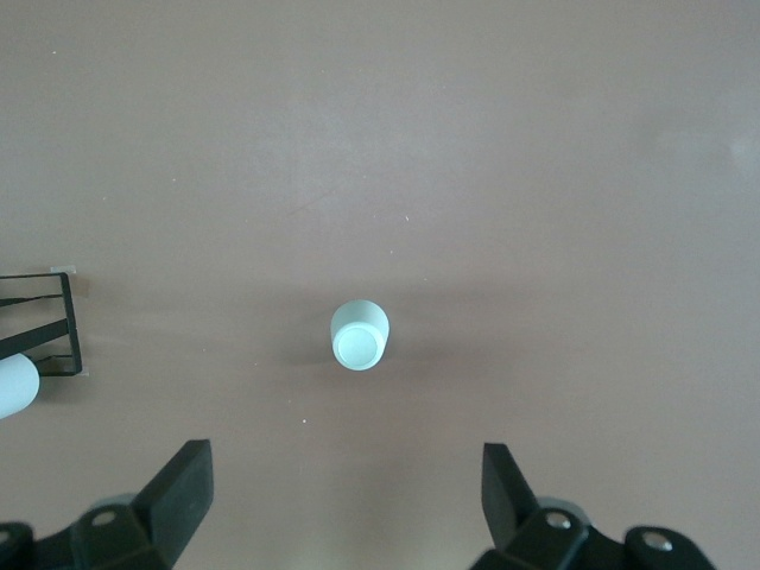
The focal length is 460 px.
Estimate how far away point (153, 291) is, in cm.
57.6
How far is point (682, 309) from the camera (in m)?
0.601
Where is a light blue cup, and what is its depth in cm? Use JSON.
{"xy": [360, 327], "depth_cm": 50.2}
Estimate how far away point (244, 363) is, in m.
0.595
